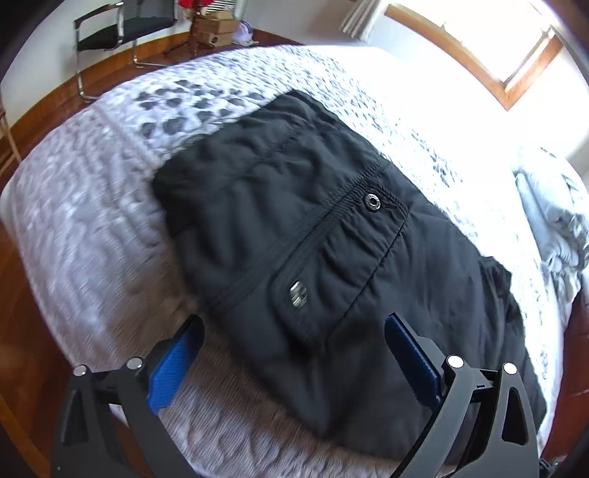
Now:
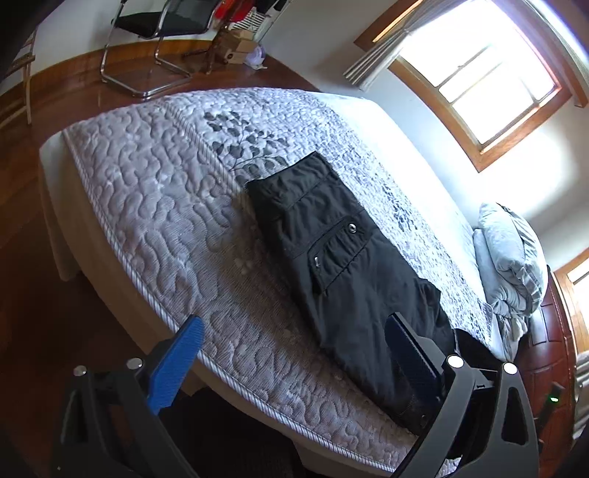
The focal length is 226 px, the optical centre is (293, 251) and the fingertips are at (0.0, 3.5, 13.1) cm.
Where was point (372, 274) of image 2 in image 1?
[418, 278]
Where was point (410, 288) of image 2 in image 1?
[476, 282]
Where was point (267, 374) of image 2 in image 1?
[241, 464]
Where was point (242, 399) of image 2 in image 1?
out of view
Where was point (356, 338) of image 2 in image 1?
[390, 405]
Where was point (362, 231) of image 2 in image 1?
[391, 204]
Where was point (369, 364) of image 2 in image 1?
[411, 431]
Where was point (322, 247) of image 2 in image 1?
[313, 253]
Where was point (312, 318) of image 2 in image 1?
[296, 406]
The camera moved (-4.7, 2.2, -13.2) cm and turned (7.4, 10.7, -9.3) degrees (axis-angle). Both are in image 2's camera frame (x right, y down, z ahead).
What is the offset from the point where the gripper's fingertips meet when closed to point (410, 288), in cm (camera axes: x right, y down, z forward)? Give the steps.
Match in image 1: (476, 282)
Lens distortion: too large to triangulate
Depth by eye ≈ 31.6 cm
Right of the camera ≈ 18.1 cm
Down from the camera ≈ 5.8 cm
Offset = (right, down, depth) − fingertips = (18.1, 5.8, 31.6) − (0.0, 3.5, 13.1) = (18.1, 2.3, 18.5) cm
Between the fingers? no
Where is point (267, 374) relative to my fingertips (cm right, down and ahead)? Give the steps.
Match in image 1: (241, 464)
Lens distortion: too large to triangulate
Depth by eye ≈ 20.0 cm
Right of the camera ≈ -2.7 cm
Down from the camera ≈ 12.2 cm
Offset = (right, down, depth) − fingertips = (-2.7, 12.2, 20.0) − (0.0, 3.5, 13.1) = (-2.7, 8.7, 6.9) cm
Between the fingers? no
